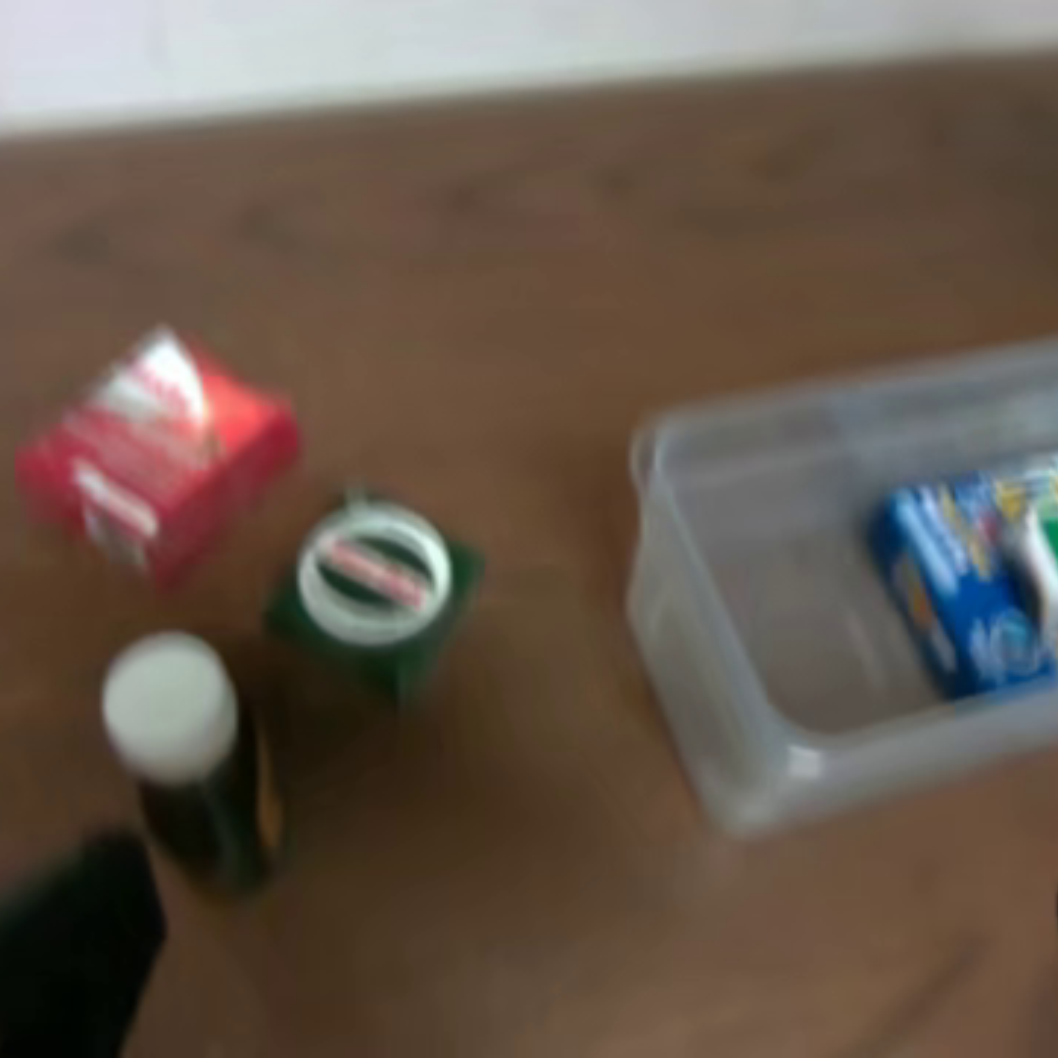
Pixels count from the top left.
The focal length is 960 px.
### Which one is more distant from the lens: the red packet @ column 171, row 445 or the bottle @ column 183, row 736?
red packet

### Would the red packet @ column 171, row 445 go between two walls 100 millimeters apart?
yes

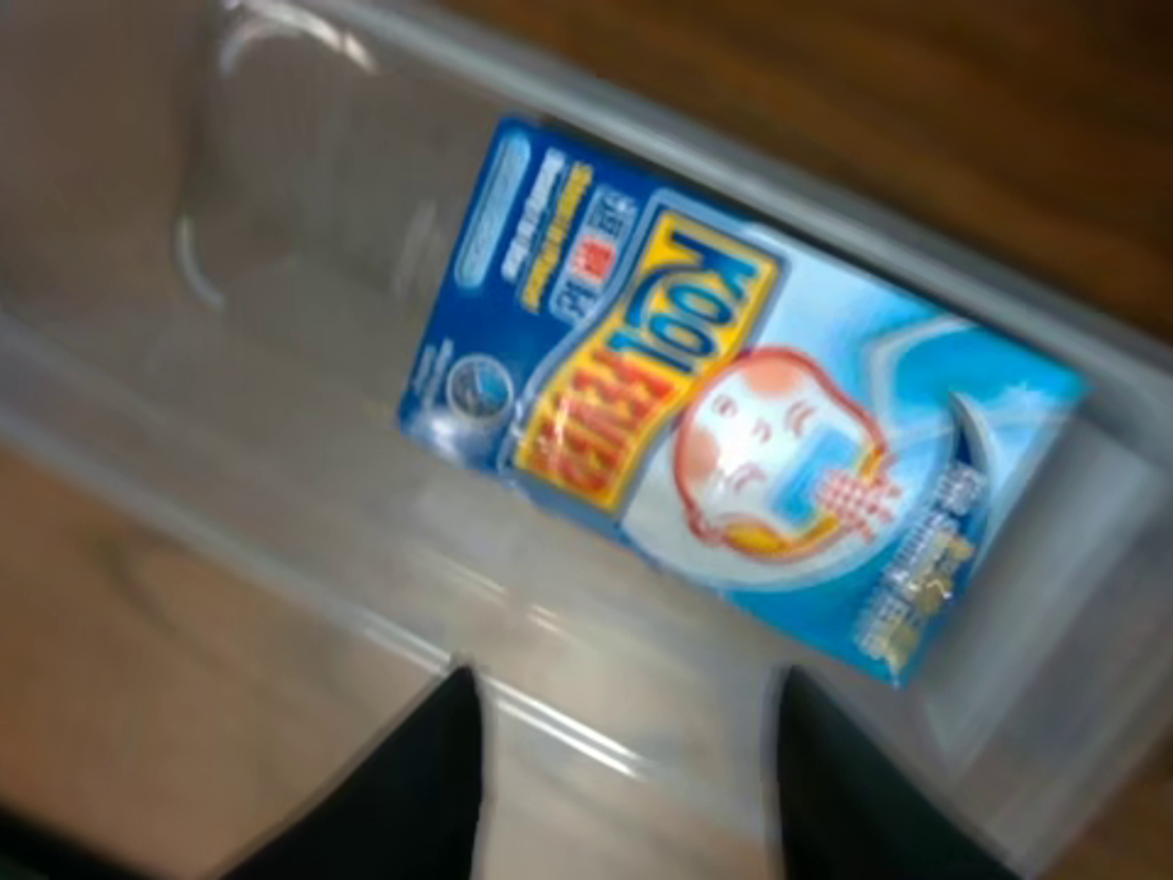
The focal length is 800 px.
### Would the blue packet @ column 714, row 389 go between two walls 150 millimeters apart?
yes

